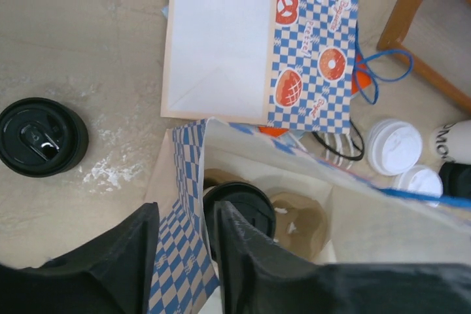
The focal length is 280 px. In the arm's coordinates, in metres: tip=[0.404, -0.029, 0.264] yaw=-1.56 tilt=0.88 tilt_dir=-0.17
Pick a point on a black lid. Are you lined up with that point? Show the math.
Black lid: at (41, 135)
Going straight down, the gripper lands at: (156, 183)
Offset right in the image ≈ -0.127 m
Offset up in the image ≈ 0.054 m
Image right, in the arm's axes = (cos(yaw), sin(yaw)) = (cos(-1.56), sin(-1.56)) = (0.011, -1.000)
Image up, in the arm's axes = (-sin(yaw), cos(yaw)) = (1.000, 0.011)
Move = offset right · image right + offset up · image up = -0.127 · (0.011, -1.000) + 0.054 · (1.000, 0.011) = (0.053, 0.128) m
Target = tip + move = (0.404, -0.029) + (0.053, 0.128) = (0.457, 0.099) m
Length of the move = √(0.053² + 0.128²) = 0.139 m
Lined up (within 0.02 m)? 0.139 ≥ 0.02, so no
